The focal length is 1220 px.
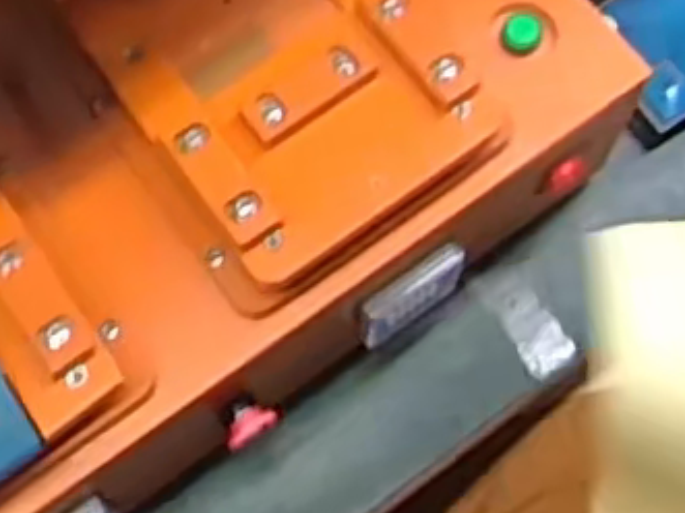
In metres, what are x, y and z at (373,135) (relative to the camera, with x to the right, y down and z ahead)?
(0.012, -0.047, 0.463)

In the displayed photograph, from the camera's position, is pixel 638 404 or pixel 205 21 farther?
pixel 638 404

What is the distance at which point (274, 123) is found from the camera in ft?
1.533

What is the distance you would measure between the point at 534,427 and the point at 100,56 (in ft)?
1.107

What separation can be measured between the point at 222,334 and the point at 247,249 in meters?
0.049

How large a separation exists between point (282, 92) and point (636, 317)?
7.44 inches

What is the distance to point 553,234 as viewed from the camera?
2.061 feet

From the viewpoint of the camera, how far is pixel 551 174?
1.808ft

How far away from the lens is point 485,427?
60.4cm

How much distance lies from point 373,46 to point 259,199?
0.079 metres

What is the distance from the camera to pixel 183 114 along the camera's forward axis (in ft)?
1.536

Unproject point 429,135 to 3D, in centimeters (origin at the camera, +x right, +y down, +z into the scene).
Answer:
(3.4, -4.7, 46.9)

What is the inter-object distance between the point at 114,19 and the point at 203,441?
0.595ft

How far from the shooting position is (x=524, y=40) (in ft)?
1.708

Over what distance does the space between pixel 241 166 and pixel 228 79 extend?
4.1 centimetres

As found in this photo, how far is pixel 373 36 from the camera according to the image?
48.2 centimetres

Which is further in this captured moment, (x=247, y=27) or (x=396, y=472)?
(x=396, y=472)

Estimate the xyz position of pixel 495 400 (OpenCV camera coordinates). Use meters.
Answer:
(0.075, 0.070, 0.604)

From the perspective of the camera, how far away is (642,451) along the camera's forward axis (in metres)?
0.564

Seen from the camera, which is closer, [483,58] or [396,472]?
[483,58]

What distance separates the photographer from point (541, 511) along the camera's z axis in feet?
2.116
